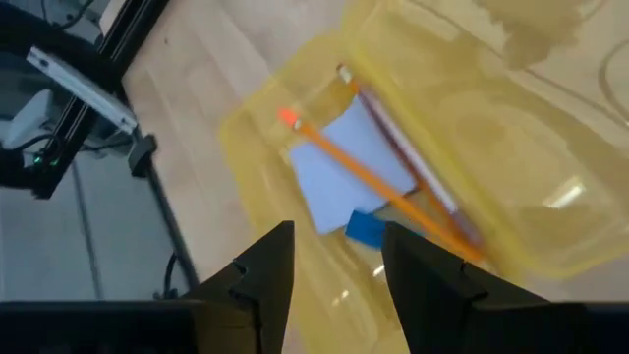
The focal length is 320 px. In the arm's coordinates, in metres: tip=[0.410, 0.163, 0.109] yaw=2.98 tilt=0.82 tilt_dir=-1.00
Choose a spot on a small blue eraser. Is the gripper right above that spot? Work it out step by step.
Small blue eraser: pixel (366, 228)
Where the gripper would land: (437, 240)
Offset right in the picture ≈ -0.045 m
Offset up in the picture ≈ 0.009 m
Picture right, in the arm's axes = (cos(yaw), sin(yaw)) = (cos(2.98), sin(2.98)) = (-0.987, 0.161)
Picture up, in the arm's axes = (-sin(yaw), cos(yaw)) = (-0.161, -0.987)
Move = offset right × picture right + offset up × picture up = -0.045 × (-0.987, 0.161) + 0.009 × (-0.161, -0.987) = (0.043, -0.016) m
New position = tip + move = (0.410, 0.163) + (0.043, -0.016) = (0.453, 0.147) m
Distance to move = √(0.043² + (-0.016)²) = 0.046 m
Lined up (within 0.02 m)? 0.046 ≥ 0.02, so no
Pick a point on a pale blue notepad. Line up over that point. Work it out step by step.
Pale blue notepad: pixel (319, 192)
Where the gripper would land: (437, 240)
Offset right in the picture ≈ -0.087 m
Offset up in the picture ≈ 0.039 m
Picture right, in the arm's axes = (cos(yaw), sin(yaw)) = (cos(2.98), sin(2.98)) = (-0.987, 0.161)
Picture up, in the arm's axes = (-sin(yaw), cos(yaw)) = (-0.161, -0.987)
Move = offset right × picture right + offset up × picture up = -0.087 × (-0.987, 0.161) + 0.039 × (-0.161, -0.987) = (0.080, -0.052) m
New position = tip + move = (0.410, 0.163) + (0.080, -0.052) = (0.490, 0.111) m
Distance to move = √(0.080² + (-0.052)²) = 0.095 m
Lined up already (within 0.02 m)? 0.095 ≥ 0.02, so no
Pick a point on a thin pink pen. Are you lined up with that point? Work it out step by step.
Thin pink pen: pixel (413, 168)
Where the gripper would land: (437, 240)
Offset right in the picture ≈ -0.011 m
Offset up in the picture ≈ 0.049 m
Picture right, in the arm's axes = (cos(yaw), sin(yaw)) = (cos(2.98), sin(2.98)) = (-0.987, 0.161)
Picture up, in the arm's axes = (-sin(yaw), cos(yaw)) = (-0.161, -0.987)
Move = offset right × picture right + offset up × picture up = -0.011 × (-0.987, 0.161) + 0.049 × (-0.161, -0.987) = (0.003, -0.050) m
New position = tip + move = (0.410, 0.163) + (0.003, -0.050) = (0.413, 0.113) m
Distance to move = √(0.003² + (-0.050)²) = 0.050 m
Lined up (within 0.02 m)? 0.050 ≥ 0.02, so no
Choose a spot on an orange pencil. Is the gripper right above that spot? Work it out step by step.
Orange pencil: pixel (394, 201)
Where the gripper would land: (437, 240)
Offset right in the picture ≈ -0.025 m
Offset up in the picture ≈ 0.027 m
Picture right, in the arm's axes = (cos(yaw), sin(yaw)) = (cos(2.98), sin(2.98)) = (-0.987, 0.161)
Picture up, in the arm's axes = (-sin(yaw), cos(yaw)) = (-0.161, -0.987)
Move = offset right × picture right + offset up × picture up = -0.025 × (-0.987, 0.161) + 0.027 × (-0.161, -0.987) = (0.020, -0.031) m
New position = tip + move = (0.410, 0.163) + (0.020, -0.031) = (0.430, 0.132) m
Distance to move = √(0.020² + (-0.031)²) = 0.037 m
Lined up (within 0.02 m)? 0.037 ≥ 0.02, so no
